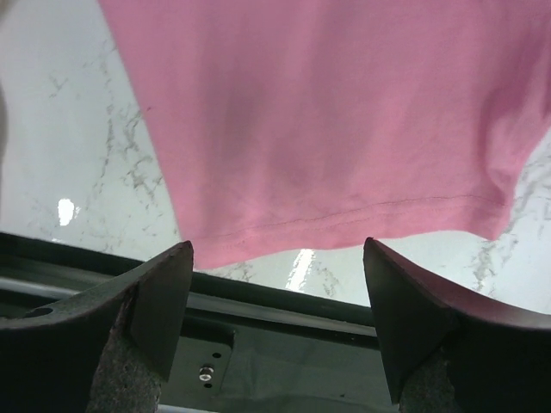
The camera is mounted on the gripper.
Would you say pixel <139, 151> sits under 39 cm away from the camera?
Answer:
Yes
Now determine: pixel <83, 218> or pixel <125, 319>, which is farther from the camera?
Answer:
Pixel <83, 218>
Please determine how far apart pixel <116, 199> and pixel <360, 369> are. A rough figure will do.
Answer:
21 cm
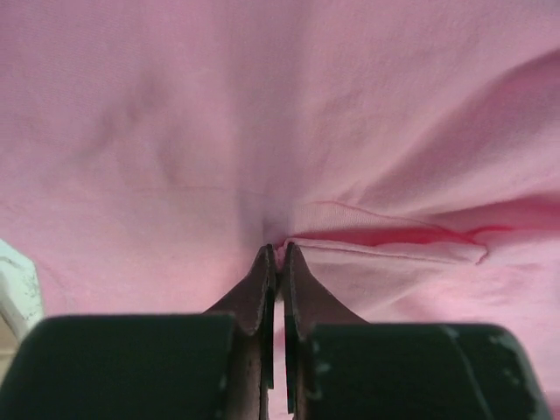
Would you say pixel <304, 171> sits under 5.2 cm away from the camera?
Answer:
No
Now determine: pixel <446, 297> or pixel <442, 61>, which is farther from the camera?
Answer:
Pixel <446, 297>
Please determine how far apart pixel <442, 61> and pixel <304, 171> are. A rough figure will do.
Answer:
6 cm
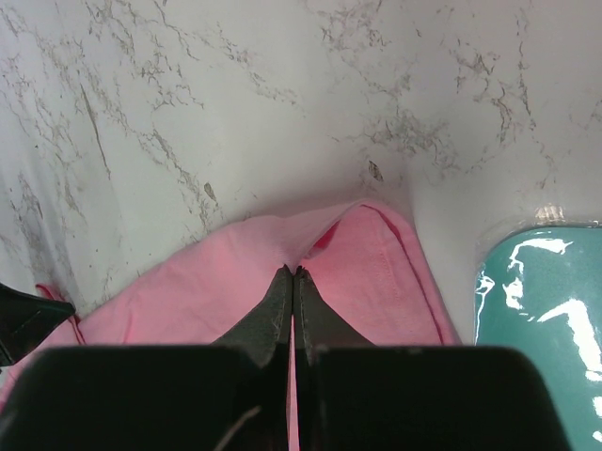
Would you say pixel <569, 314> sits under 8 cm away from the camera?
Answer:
No
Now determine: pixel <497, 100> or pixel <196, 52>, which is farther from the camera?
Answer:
Pixel <196, 52>
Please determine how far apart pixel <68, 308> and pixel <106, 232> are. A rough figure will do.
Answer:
11 cm
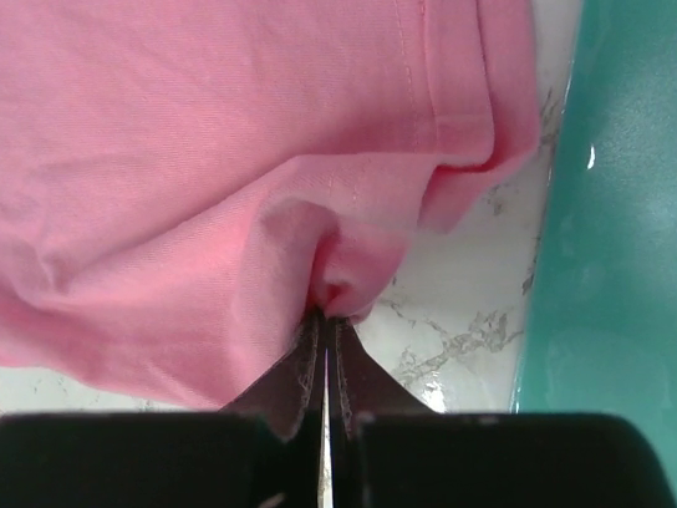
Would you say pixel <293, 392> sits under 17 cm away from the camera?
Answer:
Yes
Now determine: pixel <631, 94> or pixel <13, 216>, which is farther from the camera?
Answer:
Pixel <13, 216>
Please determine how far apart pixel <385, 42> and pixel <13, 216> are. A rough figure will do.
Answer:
17 cm
